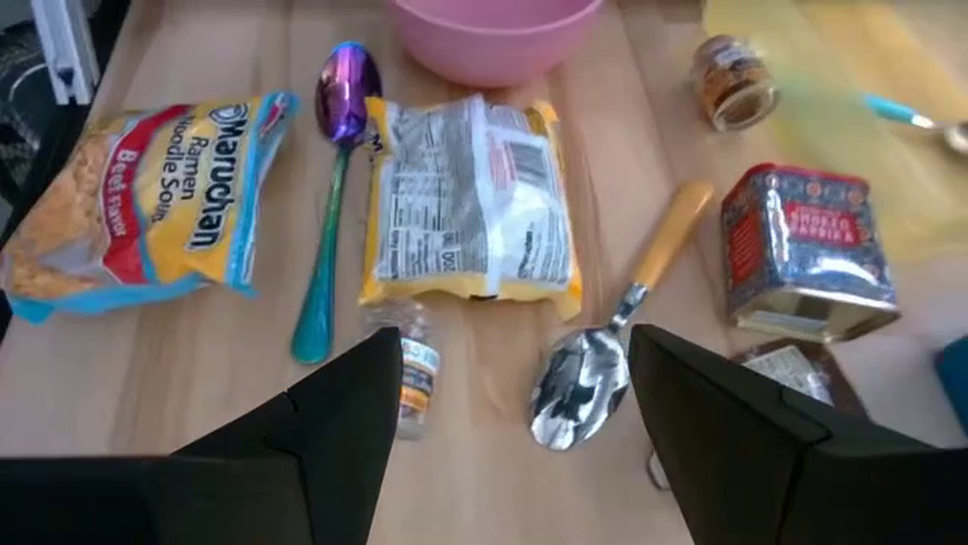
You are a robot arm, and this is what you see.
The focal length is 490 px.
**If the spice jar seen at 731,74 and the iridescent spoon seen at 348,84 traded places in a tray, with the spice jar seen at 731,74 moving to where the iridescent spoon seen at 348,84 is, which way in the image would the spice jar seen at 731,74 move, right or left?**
left

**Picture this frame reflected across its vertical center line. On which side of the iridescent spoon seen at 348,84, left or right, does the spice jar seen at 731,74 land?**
left

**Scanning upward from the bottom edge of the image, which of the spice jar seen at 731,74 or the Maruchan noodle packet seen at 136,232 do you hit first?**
the Maruchan noodle packet

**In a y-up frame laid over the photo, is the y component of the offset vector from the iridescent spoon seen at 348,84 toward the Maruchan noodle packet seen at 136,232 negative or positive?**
negative

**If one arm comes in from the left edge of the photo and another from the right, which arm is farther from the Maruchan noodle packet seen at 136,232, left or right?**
right

